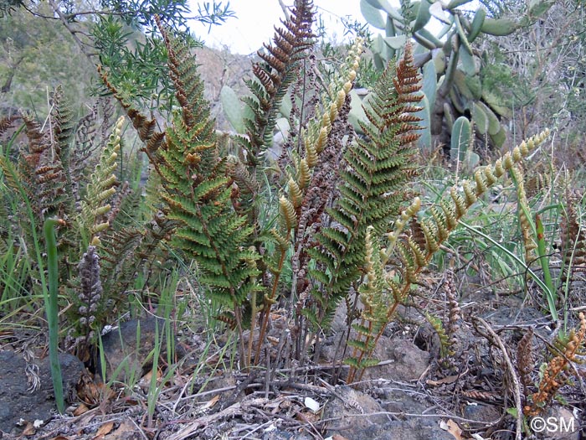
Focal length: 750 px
Relative to the camera, the dark rock @ column 131, row 349 sits at a depth of 59.7 cm.
Measured point to point, the brown dried fern frond @ column 557, row 369 and the dark rock @ column 131, row 349 are 32.1 cm apart.
The distance between the lens and the spot at column 44, row 371 is 55.1 cm.
Looking through the camera, the spot at column 157, row 74 is about 76.9 cm away.
The brown dried fern frond @ column 557, row 369 appears at a camera distance of 51.4 cm.
The spot at column 388, row 120 lies at roughly 52.8 cm from the camera.
